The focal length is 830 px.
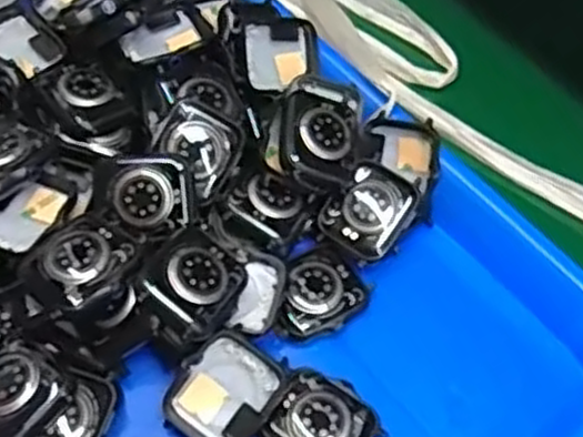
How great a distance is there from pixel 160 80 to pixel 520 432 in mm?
219

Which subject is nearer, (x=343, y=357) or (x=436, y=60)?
(x=343, y=357)

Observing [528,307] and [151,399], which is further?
[528,307]

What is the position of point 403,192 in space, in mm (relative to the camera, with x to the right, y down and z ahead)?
(51, -12, 375)

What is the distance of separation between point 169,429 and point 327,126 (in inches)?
5.70

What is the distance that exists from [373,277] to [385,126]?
7.2 cm

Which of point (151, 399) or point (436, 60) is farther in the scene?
point (436, 60)

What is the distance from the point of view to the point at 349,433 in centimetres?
33.0

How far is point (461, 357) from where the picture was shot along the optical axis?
0.367 m

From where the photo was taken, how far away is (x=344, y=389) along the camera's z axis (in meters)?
0.340

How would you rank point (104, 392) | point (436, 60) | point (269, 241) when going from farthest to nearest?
point (436, 60)
point (269, 241)
point (104, 392)

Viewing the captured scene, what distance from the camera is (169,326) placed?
0.328 m

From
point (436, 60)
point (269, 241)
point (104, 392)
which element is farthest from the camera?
point (436, 60)

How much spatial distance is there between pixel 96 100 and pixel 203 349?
5.07 inches

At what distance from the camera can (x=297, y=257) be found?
0.376m

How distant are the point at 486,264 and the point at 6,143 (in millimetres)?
222

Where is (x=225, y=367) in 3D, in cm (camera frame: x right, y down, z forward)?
(-2.7, 6.1, 33.6)

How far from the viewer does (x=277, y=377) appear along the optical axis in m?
0.331

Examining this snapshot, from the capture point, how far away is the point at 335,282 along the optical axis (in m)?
0.362

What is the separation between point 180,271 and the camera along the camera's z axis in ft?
1.070

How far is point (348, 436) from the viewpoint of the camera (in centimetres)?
32.9

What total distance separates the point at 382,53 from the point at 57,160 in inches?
7.12

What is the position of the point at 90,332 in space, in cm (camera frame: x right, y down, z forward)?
(-8.1, 4.6, 33.4)
